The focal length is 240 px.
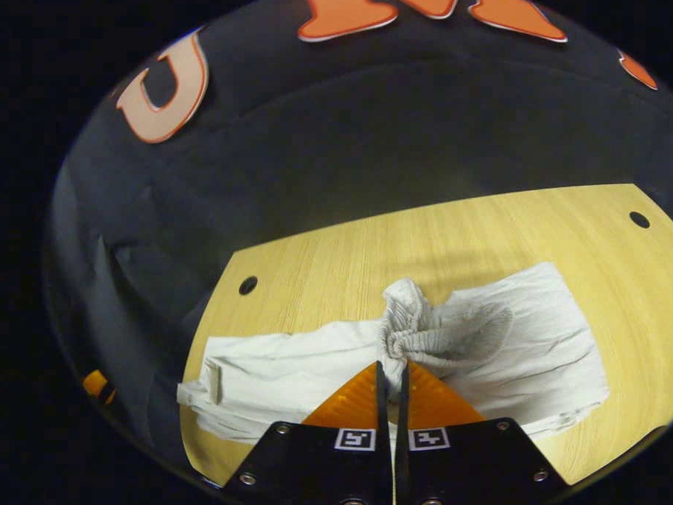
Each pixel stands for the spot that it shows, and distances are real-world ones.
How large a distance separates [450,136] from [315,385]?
443 mm

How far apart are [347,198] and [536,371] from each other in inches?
16.61

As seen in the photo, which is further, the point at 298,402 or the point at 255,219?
the point at 255,219

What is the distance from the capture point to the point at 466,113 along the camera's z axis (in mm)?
272

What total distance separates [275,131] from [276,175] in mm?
100

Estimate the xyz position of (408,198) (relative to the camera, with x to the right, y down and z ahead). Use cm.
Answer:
(13.2, -11.7, 41.8)

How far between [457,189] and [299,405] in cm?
45.3

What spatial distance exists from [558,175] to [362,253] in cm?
43.2

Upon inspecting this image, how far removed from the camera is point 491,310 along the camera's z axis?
0.171 meters

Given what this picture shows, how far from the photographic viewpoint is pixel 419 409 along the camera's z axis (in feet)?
0.245

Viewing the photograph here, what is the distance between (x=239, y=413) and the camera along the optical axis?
0.210 meters

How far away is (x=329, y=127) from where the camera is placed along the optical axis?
13.58 inches

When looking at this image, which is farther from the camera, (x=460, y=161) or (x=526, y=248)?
(x=460, y=161)

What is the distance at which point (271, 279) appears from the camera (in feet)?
1.470

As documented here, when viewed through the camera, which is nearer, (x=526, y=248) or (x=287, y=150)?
(x=526, y=248)

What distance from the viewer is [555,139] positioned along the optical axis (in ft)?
0.775

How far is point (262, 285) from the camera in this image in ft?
1.464

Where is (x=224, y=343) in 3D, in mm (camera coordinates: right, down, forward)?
(-189, 158, 325)

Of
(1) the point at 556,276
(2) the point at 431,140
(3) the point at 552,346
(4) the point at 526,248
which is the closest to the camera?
(3) the point at 552,346

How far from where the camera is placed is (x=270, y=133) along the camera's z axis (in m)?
0.366

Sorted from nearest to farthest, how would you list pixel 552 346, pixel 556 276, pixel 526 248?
pixel 552 346 → pixel 556 276 → pixel 526 248

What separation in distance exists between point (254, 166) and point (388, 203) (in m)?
0.278

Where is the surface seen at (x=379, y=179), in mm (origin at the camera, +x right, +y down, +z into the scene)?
(72, -150, 402)
